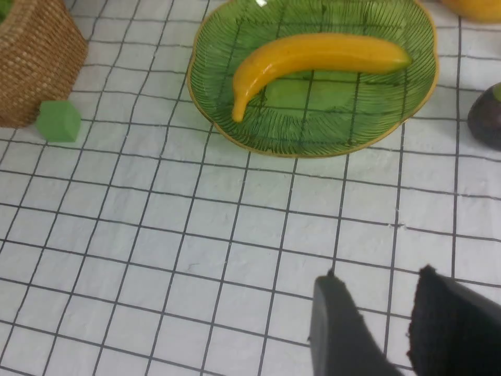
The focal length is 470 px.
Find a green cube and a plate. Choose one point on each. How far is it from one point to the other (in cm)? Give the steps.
Green cube: pixel (59, 119), depth ≈ 52.6 cm
Plate: pixel (321, 113), depth ≈ 50.1 cm
Offset across the image ≈ 28.4 cm
Depth offset = 52.6 - 50.1 = 2.5 cm
Distance = √(offset across the image² + depth offset²) = √(28.4² + 2.5²) = 28.5 cm
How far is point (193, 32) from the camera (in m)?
0.59
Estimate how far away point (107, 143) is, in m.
0.54
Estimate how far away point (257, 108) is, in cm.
52.0
